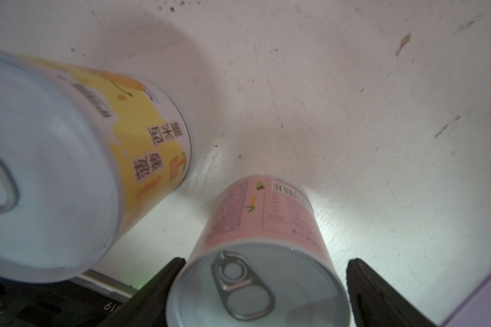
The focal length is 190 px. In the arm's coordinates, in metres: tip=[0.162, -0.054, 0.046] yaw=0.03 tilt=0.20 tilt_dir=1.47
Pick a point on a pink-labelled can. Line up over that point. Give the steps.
Pink-labelled can: at (257, 281)
Going straight down, the gripper lands at: (266, 269)
Error right in the picture ≈ -0.004 m
Error up in the picture ≈ 0.014 m (as if seen from straight overhead; perspective puts the point's pixel below the landing spot)
Picture right, in the arm's axes = (cos(yaw), sin(yaw)) = (cos(0.03), sin(0.03)) = (1.000, 0.030)
Picture up, in the arm's axes = (-sin(yaw), cos(yaw)) = (-0.030, 1.000)
Move = error right · picture right + error up · picture up = -0.004 · (1.000, 0.030) + 0.014 · (-0.030, 1.000) = (-0.004, 0.014) m
New position = tip + move = (0.162, -0.054) + (-0.004, 0.014) = (0.158, -0.040) m
Length of the move = √((-0.004)² + 0.014²) = 0.015 m
Lined up before the move (within 0.02 m)? 0.015 < 0.02, so yes
